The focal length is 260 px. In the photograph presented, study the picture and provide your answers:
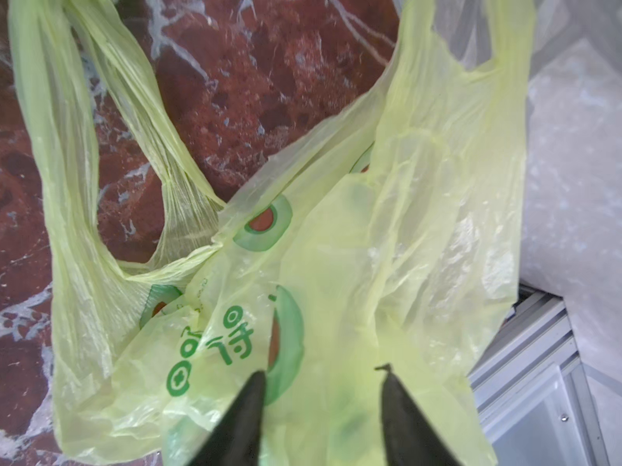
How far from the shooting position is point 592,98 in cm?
17.8

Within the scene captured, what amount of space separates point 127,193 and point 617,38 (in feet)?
1.063

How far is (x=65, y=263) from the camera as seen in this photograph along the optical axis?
0.168 meters

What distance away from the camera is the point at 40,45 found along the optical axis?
0.154 meters

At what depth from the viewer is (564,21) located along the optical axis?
172 mm

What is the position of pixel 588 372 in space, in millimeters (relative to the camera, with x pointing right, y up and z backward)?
(332, -156, -298)

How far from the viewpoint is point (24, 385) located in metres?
0.182

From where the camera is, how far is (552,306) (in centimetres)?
27.9

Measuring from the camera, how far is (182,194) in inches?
7.32

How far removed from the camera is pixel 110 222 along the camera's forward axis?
0.180 m

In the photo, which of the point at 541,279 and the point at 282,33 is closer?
the point at 282,33

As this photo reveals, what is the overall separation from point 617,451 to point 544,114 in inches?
16.39

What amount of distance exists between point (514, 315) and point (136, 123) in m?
0.385

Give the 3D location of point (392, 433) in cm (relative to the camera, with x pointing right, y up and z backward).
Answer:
(2.3, -5.3, -7.3)

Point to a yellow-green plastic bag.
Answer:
(360, 241)

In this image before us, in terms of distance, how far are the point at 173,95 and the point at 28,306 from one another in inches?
6.24

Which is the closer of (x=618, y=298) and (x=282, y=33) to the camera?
(x=282, y=33)
